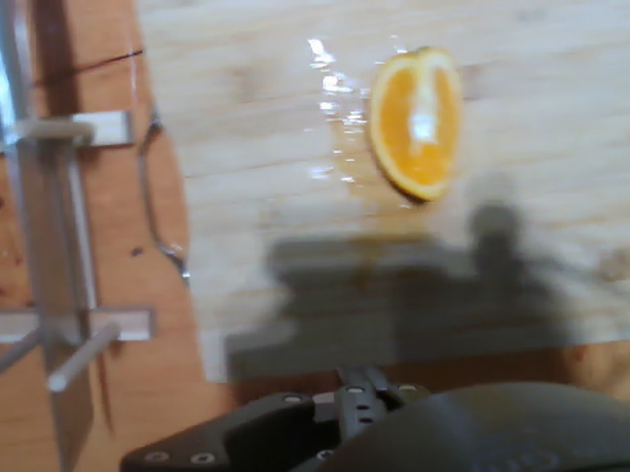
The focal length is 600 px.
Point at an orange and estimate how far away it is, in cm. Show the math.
Pixel: (415, 95)
Edge pixels: (410, 195), (418, 49)
Size in the image = √((418 - 410)² + (195 - 49)²) = 146 px
Physical size ≈ 7.5 cm
Depth = focal length × physical size / size in the image = 600 × 7.5 / 146 = 30.8 cm
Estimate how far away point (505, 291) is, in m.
0.358
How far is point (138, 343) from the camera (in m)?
0.395
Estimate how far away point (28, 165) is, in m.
0.301
